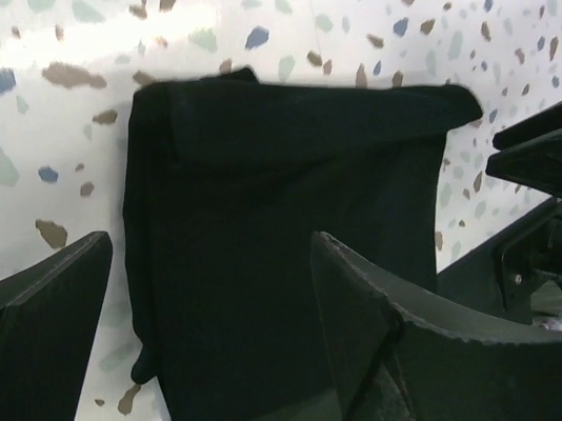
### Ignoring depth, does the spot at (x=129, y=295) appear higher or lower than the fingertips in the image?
lower

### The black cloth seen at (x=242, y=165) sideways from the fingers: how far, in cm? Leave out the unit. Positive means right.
1.4

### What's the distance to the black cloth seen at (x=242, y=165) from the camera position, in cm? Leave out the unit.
22.7

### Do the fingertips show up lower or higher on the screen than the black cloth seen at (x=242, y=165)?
lower

